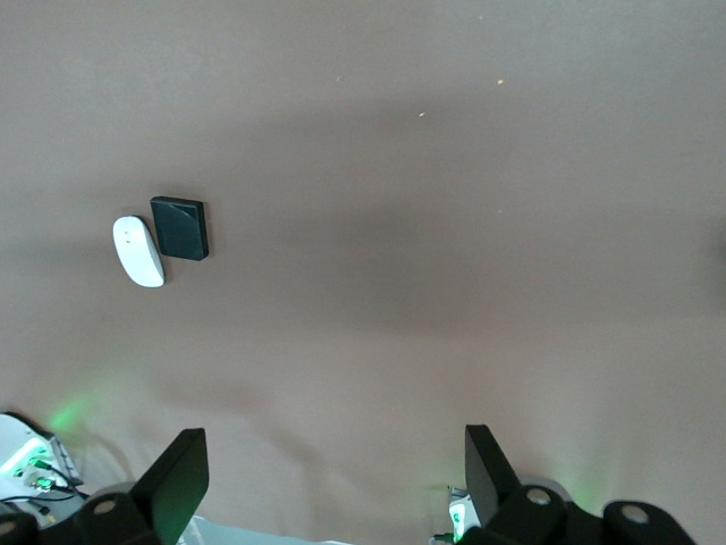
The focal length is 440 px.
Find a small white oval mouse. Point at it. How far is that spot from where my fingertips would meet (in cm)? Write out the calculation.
Where the fingertips would meet: at (336, 434), depth ≈ 16.4 cm
Small white oval mouse: at (137, 252), depth ≈ 63.7 cm
Ahead = object depth - fingertip depth = 63.7 - 16.4 = 47.3 cm
Right of the fingertips ≈ -32.1 cm
Down from the fingertips ≈ -9.1 cm
Distance = √(ahead² + right² + down²) = √(47.3² + (-32.1)² + (-9.1)²) = 57.9 cm
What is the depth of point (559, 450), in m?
0.618
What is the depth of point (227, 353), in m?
0.705
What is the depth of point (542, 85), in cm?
42.5
